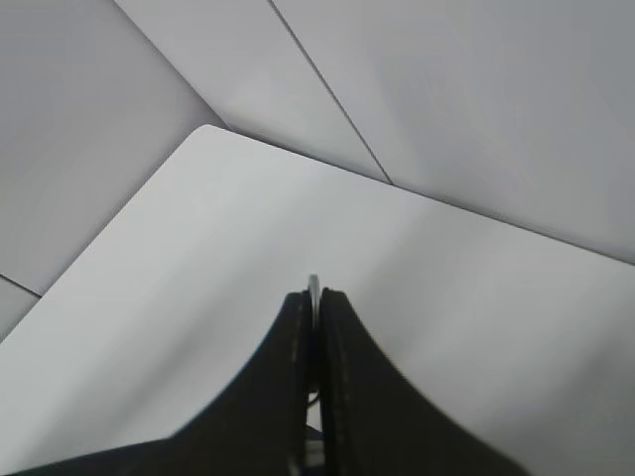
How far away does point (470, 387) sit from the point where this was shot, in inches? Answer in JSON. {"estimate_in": 11.0}
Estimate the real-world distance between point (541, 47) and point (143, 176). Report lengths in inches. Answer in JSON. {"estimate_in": 24.9}
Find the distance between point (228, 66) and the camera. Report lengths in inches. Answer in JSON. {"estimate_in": 19.7}
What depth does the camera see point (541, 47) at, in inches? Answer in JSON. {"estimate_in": 7.6}
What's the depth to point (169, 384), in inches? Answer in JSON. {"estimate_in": 16.8}
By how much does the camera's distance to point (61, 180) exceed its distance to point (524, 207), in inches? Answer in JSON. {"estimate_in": 13.8}
